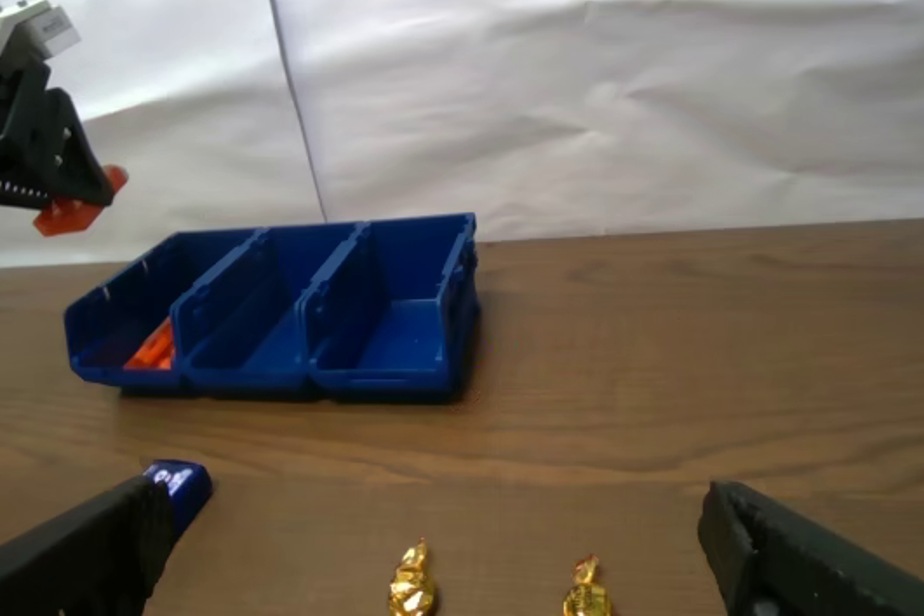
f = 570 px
For a straight-on approach to the gold candy near (413, 592), shift the end effector 1.6 cm to the left and 16.9 cm down.
The Euclidean distance from the gripper fingertips to the blue tray near (331, 308) is 32.7 cm.
The approach depth from the fingertips to the gold candy near (413, 592) is about 9.7 cm.
